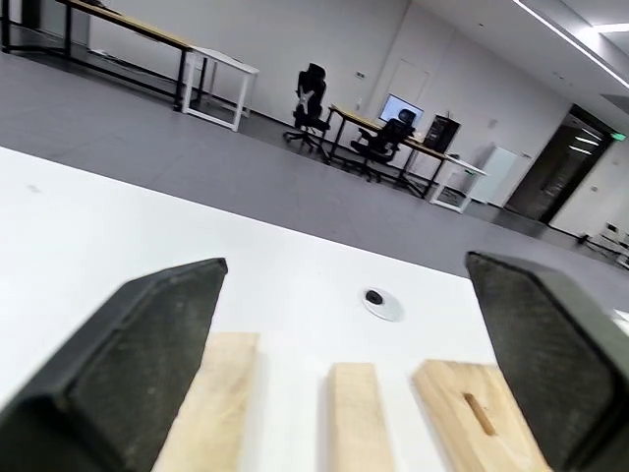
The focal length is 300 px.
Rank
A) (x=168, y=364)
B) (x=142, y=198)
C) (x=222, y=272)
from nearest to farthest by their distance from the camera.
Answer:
(x=168, y=364) < (x=222, y=272) < (x=142, y=198)

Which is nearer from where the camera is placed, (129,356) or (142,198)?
(129,356)

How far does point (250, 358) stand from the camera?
0.216 meters

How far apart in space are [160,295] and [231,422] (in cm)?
14.4

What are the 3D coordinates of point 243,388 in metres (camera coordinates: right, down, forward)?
(-0.058, 0.090, 0.193)

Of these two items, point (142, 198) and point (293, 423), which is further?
point (142, 198)

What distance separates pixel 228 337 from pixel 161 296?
0.586 ft

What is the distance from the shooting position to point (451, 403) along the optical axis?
0.828 feet

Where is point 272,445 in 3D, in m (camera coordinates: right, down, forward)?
(-0.038, 0.124, 0.190)

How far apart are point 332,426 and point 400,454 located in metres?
0.057

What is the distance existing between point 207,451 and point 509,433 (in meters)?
0.229

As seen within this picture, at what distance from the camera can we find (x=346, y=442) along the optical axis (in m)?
0.192

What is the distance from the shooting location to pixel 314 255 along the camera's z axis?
1.413ft

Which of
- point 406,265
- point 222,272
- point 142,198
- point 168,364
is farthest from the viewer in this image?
point 406,265

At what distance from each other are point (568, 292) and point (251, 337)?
0.702ft

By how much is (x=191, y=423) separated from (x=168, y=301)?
5.49 inches

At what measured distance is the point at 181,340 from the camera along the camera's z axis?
0.232ft

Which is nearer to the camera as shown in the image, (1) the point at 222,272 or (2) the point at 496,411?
(1) the point at 222,272

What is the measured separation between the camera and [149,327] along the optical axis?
0.197 ft

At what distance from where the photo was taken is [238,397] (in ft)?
0.615

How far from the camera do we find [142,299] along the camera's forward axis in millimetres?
60

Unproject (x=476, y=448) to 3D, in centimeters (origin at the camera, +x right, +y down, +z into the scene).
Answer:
(10.3, 14.3, 21.6)

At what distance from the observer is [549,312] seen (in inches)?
2.37
